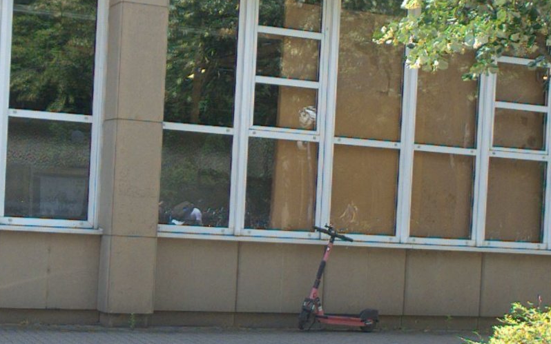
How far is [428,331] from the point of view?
14480 millimetres

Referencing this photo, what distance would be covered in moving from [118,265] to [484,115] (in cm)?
556

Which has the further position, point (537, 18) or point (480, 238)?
point (480, 238)

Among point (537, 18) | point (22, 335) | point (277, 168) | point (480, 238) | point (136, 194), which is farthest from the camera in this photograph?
point (480, 238)

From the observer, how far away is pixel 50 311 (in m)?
12.3

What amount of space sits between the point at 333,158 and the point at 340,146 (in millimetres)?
182

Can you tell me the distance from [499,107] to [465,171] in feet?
3.07

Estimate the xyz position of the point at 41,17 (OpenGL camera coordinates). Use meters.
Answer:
(-2.92, 1.84, -13.89)

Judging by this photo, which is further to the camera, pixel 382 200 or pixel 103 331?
pixel 382 200

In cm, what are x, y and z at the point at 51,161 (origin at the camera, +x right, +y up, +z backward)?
(-253, 12, -1249)

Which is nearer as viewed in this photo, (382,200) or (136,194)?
(136,194)

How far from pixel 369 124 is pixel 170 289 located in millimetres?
3399

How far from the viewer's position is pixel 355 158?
14.3 metres

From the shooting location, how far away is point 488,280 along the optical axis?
48.8 feet

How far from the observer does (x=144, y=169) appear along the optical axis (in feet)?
40.9

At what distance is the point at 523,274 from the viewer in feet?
49.6

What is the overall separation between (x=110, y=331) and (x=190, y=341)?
964 millimetres

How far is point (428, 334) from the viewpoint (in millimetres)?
14206

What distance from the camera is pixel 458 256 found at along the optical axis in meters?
14.7

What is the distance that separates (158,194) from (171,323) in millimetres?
1541

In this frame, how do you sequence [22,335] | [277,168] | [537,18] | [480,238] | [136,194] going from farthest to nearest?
1. [480,238]
2. [277,168]
3. [136,194]
4. [22,335]
5. [537,18]

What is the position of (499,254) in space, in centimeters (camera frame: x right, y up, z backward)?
(295, -104, -1490)

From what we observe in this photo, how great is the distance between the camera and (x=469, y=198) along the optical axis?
1502 centimetres
